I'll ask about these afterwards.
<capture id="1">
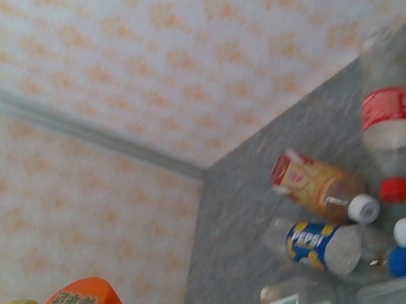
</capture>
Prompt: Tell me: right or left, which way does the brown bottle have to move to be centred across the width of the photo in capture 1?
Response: left

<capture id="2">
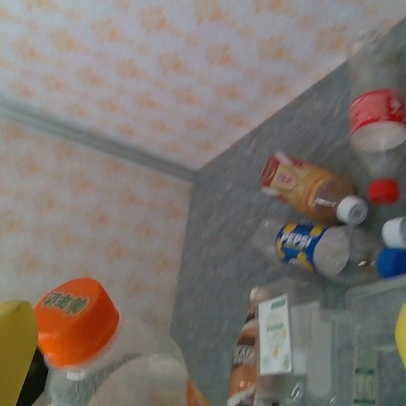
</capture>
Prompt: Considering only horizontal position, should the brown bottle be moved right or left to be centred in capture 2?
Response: left

